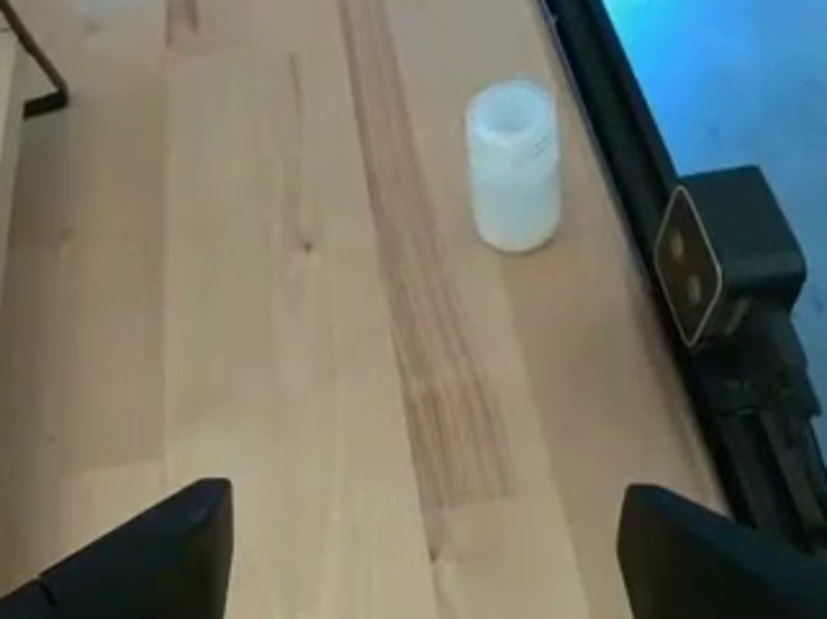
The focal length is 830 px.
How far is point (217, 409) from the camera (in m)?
0.325
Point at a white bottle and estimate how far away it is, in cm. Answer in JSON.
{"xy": [514, 186], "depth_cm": 29.8}
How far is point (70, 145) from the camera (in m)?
0.420
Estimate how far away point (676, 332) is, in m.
0.304
